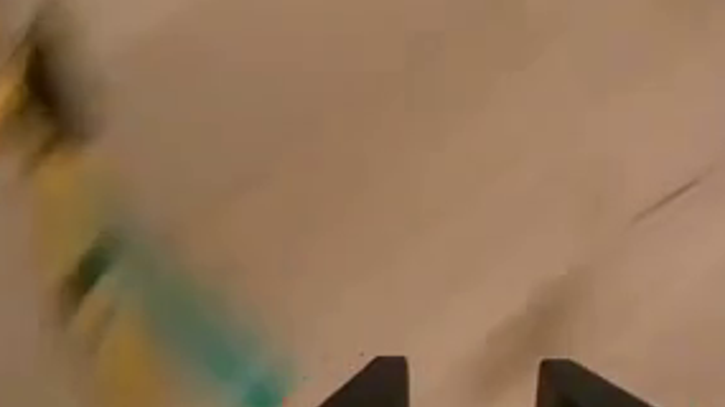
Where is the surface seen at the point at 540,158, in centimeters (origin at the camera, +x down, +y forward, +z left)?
(-1.4, 26.3, -5.7)

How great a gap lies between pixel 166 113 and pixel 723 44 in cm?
18.9

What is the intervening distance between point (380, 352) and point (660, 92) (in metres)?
0.127

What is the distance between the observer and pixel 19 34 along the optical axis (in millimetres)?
194

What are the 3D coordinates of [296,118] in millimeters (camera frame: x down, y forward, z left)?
(-23, 227, 18)

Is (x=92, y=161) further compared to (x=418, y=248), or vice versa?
(x=418, y=248)

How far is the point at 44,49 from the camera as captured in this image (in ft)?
0.647

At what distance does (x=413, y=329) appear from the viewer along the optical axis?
0.261 m

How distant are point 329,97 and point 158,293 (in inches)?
2.80

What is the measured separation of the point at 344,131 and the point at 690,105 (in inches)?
5.05

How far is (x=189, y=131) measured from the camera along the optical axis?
0.710 ft

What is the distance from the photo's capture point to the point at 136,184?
21.4 cm

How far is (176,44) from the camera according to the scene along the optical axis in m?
0.210

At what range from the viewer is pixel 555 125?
0.262 meters

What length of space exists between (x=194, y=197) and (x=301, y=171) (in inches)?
1.20

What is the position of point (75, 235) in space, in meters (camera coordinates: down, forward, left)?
(0.008, 0.211, 0.074)

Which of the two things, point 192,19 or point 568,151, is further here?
point 568,151

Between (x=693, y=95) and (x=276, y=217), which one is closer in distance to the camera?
(x=276, y=217)

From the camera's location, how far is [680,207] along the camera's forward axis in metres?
0.293

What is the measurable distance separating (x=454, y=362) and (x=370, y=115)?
9.0cm

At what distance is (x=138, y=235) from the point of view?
0.716ft
